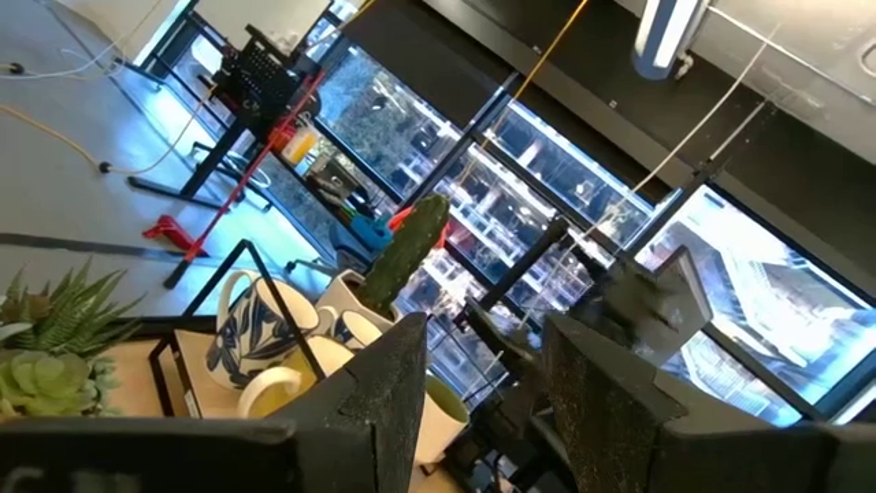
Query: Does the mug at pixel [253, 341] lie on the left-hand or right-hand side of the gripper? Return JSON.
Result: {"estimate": "left"}
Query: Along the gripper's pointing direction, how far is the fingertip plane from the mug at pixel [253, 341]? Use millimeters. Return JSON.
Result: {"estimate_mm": 294}
